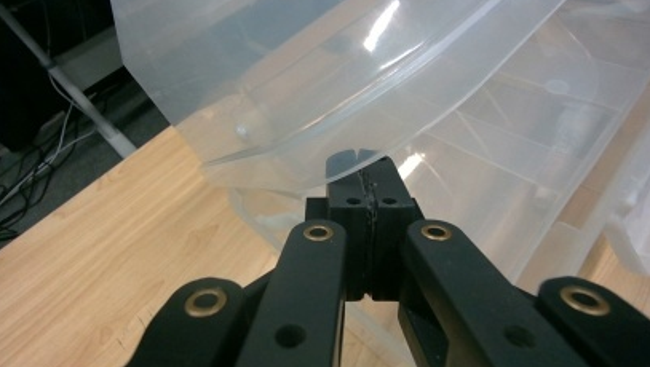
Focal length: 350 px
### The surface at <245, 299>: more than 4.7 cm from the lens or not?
Yes

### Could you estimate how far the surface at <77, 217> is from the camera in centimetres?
37.4 cm

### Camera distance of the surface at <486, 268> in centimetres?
6.5 cm

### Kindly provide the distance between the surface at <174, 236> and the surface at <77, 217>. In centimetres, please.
12.9 cm

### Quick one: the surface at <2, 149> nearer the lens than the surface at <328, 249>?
No

